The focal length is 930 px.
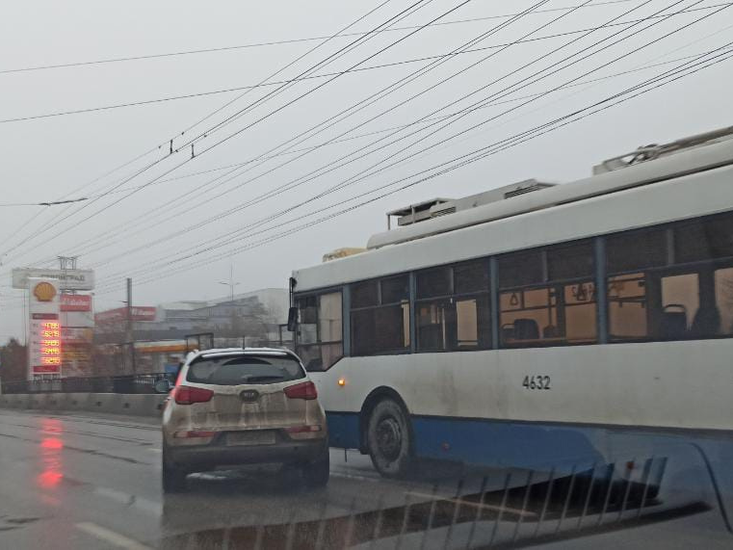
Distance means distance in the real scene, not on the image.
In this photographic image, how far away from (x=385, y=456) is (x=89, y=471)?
13.7 ft

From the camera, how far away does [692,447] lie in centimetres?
748

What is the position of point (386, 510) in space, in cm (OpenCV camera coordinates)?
(19, 217, 853)

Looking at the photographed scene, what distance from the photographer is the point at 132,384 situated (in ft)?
106

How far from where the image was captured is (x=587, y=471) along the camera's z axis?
835cm

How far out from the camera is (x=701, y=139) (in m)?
8.84

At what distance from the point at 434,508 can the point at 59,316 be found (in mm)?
69815

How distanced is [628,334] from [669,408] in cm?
81

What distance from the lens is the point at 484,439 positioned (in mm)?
9847

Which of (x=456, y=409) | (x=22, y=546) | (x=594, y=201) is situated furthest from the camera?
(x=456, y=409)

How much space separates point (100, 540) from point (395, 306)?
204 inches

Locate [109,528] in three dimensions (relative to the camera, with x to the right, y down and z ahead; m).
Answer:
(-2.21, 2.17, 7.99)

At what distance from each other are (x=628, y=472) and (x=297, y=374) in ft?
13.2

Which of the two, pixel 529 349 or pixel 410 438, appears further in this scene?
pixel 410 438

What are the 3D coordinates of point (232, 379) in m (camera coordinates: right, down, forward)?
(-1.48, 1.15, 10.29)

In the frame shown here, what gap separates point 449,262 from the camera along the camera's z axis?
10.7 meters

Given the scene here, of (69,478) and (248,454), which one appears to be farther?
(69,478)

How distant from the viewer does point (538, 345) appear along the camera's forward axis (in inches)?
364

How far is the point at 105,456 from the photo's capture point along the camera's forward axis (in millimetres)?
15003

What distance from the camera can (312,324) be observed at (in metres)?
13.5

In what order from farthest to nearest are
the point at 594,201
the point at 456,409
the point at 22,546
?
the point at 456,409
the point at 594,201
the point at 22,546

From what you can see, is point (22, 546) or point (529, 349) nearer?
point (22, 546)

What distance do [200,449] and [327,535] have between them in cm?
293
